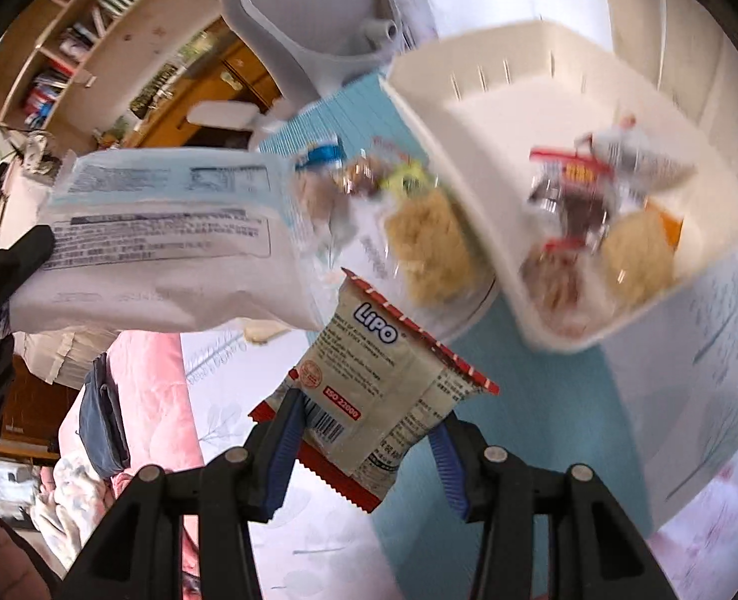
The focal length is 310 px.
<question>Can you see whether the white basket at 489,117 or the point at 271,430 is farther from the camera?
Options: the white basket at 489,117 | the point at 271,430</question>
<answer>the white basket at 489,117</answer>
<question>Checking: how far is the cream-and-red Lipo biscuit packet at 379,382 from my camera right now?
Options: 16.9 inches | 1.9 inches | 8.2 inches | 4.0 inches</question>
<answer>4.0 inches</answer>
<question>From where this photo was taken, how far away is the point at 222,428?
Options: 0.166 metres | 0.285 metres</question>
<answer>0.285 metres</answer>
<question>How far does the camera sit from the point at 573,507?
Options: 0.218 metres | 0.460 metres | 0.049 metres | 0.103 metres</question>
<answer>0.049 metres</answer>
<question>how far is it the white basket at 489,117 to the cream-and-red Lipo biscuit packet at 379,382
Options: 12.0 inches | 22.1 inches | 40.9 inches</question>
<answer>12.0 inches</answer>
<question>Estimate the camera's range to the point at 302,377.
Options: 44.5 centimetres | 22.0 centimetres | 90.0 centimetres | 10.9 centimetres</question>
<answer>10.9 centimetres</answer>
